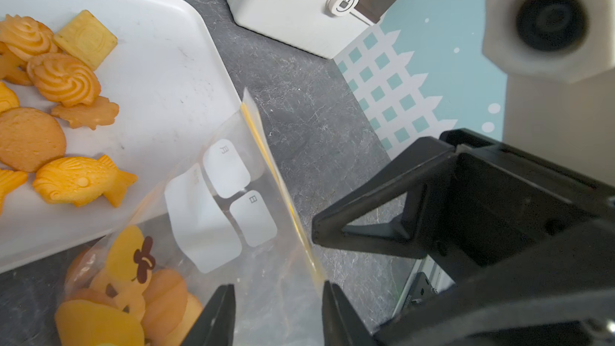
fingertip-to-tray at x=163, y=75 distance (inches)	10.8
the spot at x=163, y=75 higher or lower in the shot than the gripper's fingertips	higher
